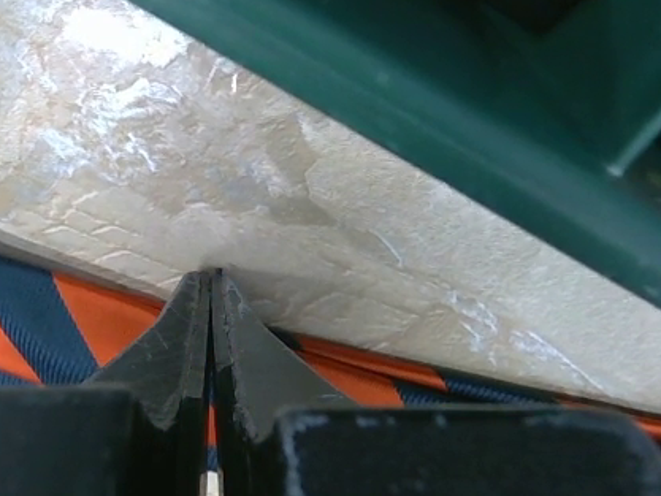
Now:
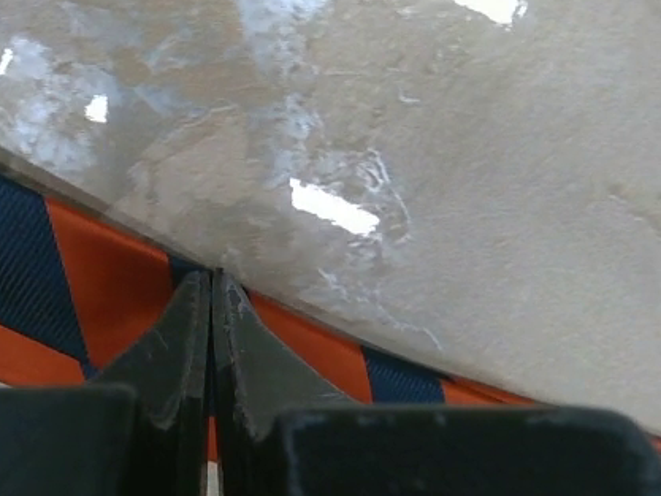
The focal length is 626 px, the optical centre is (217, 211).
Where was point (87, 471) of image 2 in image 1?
on the gripper
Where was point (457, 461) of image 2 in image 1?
on the gripper
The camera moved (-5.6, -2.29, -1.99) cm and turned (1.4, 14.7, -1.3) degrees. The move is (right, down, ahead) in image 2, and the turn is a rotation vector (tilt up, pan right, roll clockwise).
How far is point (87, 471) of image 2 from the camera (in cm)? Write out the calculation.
Match in image 1: it moves with the camera, so can't triangulate
Depth ≈ 3.1 cm
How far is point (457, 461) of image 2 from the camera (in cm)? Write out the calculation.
Match in image 1: it moves with the camera, so can't triangulate
Depth ≈ 3.2 cm
